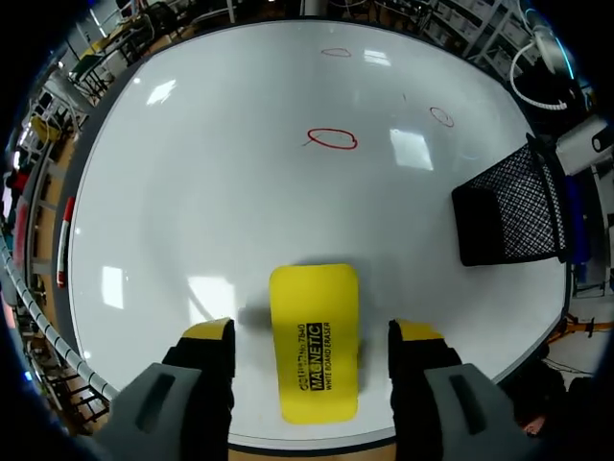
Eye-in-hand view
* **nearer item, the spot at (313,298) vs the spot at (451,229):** the spot at (313,298)
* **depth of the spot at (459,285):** 13.6 cm
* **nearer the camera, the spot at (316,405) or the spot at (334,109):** the spot at (316,405)
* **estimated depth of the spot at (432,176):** 15.2 cm
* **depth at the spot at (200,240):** 13.4 cm
